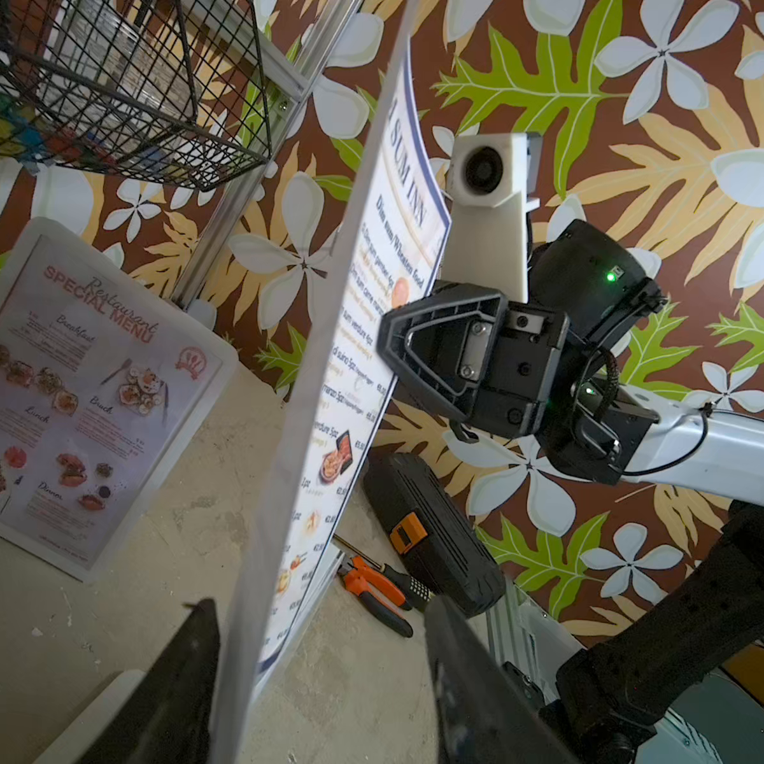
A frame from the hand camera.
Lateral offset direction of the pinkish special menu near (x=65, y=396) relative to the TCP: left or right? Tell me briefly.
The answer is left.
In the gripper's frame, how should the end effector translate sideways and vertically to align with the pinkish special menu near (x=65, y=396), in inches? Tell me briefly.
Move the gripper 7.7in left and 2.7in down.
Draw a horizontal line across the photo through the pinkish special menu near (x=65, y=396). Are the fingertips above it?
No.
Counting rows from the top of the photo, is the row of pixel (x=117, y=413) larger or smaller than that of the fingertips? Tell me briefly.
The row number is smaller for pixel (x=117, y=413).
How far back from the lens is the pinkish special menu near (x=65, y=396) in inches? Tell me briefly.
Maybe 12.5in.
